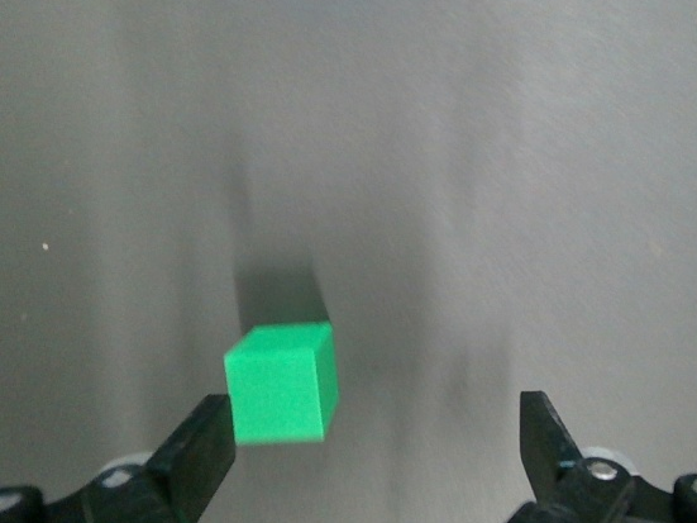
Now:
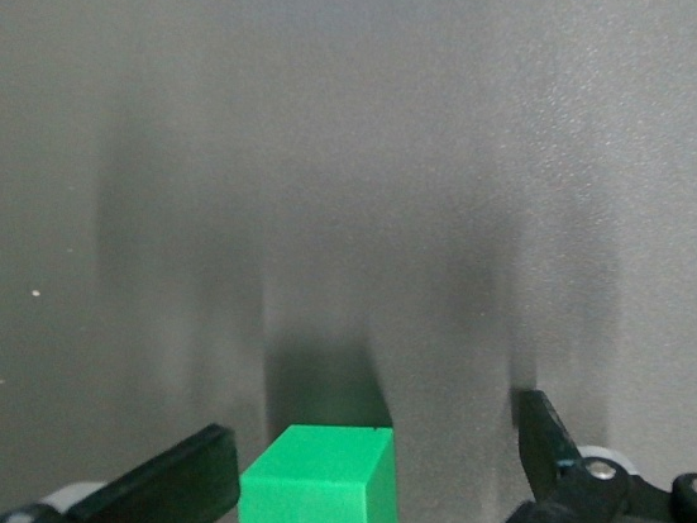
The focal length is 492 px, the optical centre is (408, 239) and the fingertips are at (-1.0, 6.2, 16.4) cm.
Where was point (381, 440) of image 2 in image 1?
[322, 328]
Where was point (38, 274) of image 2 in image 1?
[45, 231]
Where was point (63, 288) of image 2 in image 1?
[68, 241]
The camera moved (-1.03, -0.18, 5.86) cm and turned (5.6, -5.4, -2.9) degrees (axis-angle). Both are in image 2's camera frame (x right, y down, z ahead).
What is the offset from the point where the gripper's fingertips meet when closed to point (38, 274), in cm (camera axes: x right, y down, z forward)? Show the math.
In image 1: (45, 231)
Lens distortion: small
With the camera's turn undone = (45, 231) rotated by (-5.6, 5.4, 2.9) degrees = (111, 262)
Disparity in x = 111 - 38 = 73 px
Pixels from centre = 111 - 408 = -297 px
Depth = (focal length * move right - pixels from centre * move ahead) / disparity = (492 * (-1.03) - (-297) * 5.86) / 73 = (-506.76 - (-1740.42)) / 73 = 1233.66 / 73 = 16.9 cm
Right of the camera: about -12.9 cm
Down from the camera: about 1.2 cm
From the fingertips = (right, down, depth) - fingertips = (-12.9, 1.2, 16.9) - (-1.0, 6.2, 16.4) = (-11.9, -5.0, 0.5) cm
If I closed now, would that point be between the fingertips? no
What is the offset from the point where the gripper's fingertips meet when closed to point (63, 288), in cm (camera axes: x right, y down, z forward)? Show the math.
In image 1: (68, 241)
Lens distortion: small
With the camera's turn undone = (68, 241) rotated by (-5.6, 5.4, 2.9) degrees = (131, 273)
Disparity in x = 131 - 63 = 68 px
Pixels from centre = 131 - 408 = -277 px
Depth = (focal length * move right - pixels from centre * move ahead) / disparity = (492 * (-1.03) - (-277) * 5.86) / 68 = (-506.76 - (-1623.22)) / 68 = 1116.46 / 68 = 16.4 cm
Right of the camera: about -11.7 cm
Down from the camera: about 1.6 cm
From the fingertips = (right, down, depth) - fingertips = (-11.7, 1.6, 16.4) - (-1.0, 6.2, 16.4) = (-10.7, -4.6, 0.0) cm
If I closed now, would that point be between the fingertips? no
